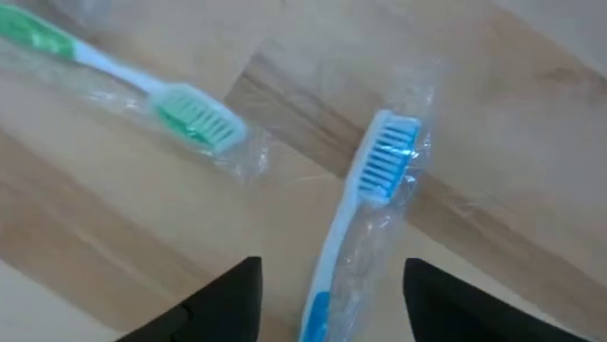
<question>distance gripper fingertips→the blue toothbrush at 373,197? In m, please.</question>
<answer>0.032 metres</answer>
